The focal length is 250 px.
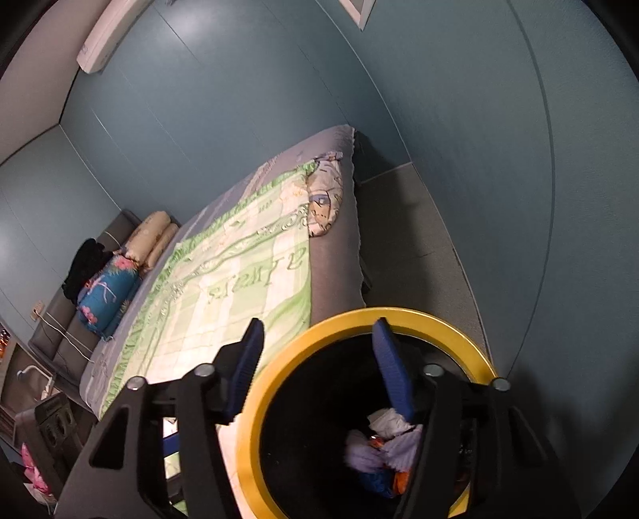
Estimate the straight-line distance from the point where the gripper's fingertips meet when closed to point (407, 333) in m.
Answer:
0.136

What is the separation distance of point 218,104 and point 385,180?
127.6 centimetres

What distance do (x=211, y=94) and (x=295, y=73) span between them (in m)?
0.607

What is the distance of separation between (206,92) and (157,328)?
1527 millimetres

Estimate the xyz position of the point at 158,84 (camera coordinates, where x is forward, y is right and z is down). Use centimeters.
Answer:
(119.2, -121.9, -133.3)

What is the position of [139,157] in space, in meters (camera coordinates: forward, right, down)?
(1.647, -1.631, -0.925)

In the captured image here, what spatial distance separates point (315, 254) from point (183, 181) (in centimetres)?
184.6

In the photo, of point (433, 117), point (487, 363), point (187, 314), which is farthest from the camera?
point (187, 314)

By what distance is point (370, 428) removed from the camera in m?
0.321

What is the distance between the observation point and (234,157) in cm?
164.0

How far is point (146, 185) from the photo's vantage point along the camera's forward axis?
6.071ft

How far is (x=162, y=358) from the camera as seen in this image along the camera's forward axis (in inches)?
23.66

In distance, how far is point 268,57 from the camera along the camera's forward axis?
111.8 cm

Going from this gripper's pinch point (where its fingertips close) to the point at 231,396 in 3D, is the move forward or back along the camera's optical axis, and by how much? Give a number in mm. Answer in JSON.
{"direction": "back", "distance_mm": 56}

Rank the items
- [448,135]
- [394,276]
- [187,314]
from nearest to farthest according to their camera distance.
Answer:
[448,135] → [187,314] → [394,276]

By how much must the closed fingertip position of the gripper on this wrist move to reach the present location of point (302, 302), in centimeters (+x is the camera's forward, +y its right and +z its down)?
(32.0, -3.2, 4.3)

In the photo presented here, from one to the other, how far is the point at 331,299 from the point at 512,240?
343 millimetres

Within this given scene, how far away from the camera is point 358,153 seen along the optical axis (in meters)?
1.541

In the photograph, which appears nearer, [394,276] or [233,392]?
[233,392]

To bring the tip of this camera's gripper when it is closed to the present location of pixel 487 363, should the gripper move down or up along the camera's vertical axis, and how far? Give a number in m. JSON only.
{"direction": "down", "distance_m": 0.046}

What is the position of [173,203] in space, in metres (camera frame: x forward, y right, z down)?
(1.972, -1.360, -0.531)

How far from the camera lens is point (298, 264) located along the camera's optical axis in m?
0.525

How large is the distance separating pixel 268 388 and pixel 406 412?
9.15 inches

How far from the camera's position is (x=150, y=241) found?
1.736 meters

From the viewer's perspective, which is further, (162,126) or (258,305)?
(162,126)

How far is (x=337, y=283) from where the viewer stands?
52.8cm
